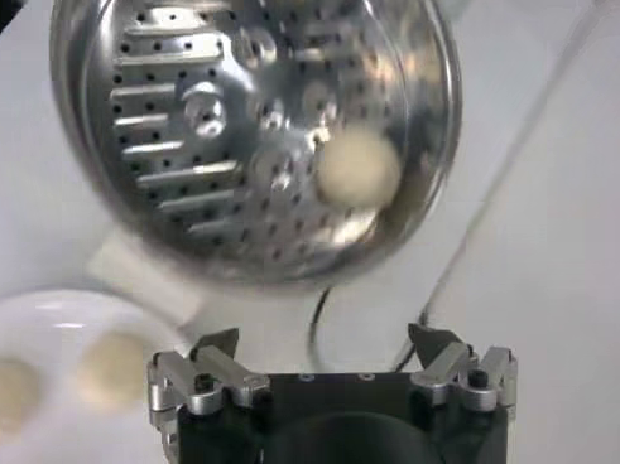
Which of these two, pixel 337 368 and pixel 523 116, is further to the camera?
pixel 523 116

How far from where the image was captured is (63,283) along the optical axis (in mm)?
442

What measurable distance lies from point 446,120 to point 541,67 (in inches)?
15.90

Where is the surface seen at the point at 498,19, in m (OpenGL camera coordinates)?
(0.275, 0.310, -0.610)

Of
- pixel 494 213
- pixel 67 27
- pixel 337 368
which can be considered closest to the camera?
pixel 67 27

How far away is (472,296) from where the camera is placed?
0.597 m

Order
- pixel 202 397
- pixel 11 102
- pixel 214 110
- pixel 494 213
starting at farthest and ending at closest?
1. pixel 494 213
2. pixel 11 102
3. pixel 214 110
4. pixel 202 397

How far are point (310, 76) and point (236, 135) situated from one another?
3.39 inches

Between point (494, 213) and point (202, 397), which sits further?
point (494, 213)

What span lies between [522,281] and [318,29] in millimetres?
473

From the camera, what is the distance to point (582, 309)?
66.1cm

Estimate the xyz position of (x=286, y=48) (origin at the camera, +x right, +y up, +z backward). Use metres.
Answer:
(-0.021, 0.160, -0.365)

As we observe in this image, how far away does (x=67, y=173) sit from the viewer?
0.444 meters

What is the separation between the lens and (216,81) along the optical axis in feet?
1.137

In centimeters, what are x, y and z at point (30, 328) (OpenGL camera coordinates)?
(-28.9, -10.0, -42.3)

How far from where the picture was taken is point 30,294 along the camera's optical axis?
414mm

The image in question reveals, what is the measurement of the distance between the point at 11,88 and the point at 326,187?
1.148 feet

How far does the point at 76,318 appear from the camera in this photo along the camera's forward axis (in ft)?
1.424

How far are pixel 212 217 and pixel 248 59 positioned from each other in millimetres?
137

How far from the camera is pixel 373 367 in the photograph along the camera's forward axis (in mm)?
552

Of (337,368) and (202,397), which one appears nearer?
(202,397)

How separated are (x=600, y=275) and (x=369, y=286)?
413 mm

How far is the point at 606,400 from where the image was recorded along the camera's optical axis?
67.4 centimetres
